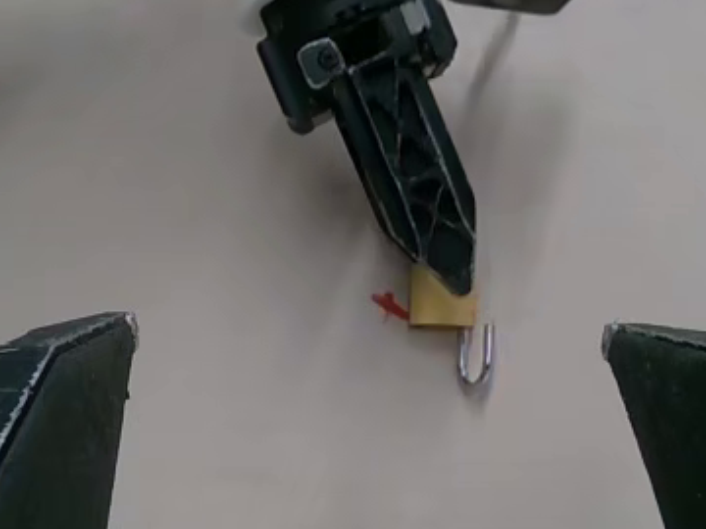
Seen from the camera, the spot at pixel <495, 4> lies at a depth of 27.0 cm.
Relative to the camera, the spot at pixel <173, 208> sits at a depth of 29.2 cm.
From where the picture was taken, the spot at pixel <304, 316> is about 27.3 cm away.
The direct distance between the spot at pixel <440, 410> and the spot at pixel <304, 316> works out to 5.7 cm.
